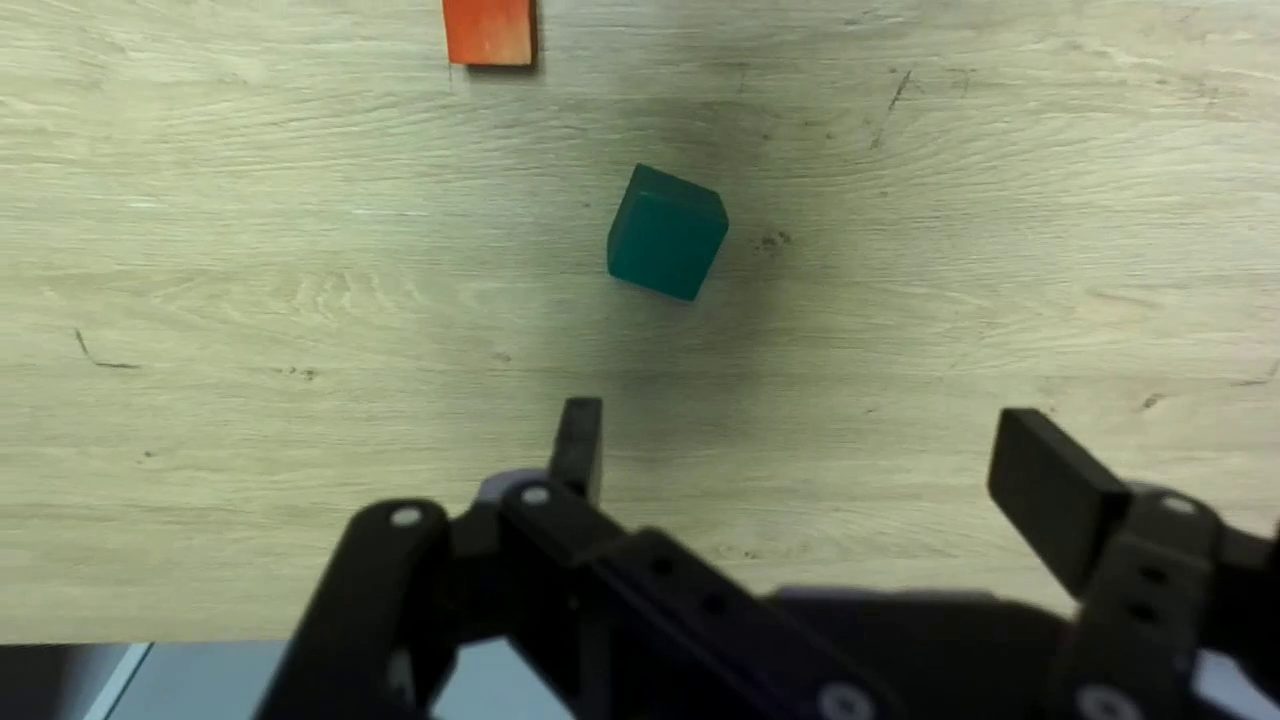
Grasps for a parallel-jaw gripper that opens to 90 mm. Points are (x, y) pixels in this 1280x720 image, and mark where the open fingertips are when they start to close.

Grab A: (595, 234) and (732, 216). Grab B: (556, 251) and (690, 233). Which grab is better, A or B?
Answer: A

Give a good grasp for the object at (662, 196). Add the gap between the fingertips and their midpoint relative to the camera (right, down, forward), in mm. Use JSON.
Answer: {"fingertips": [[631, 292], [698, 159]], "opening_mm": 85, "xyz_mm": [10, -75, 409]}

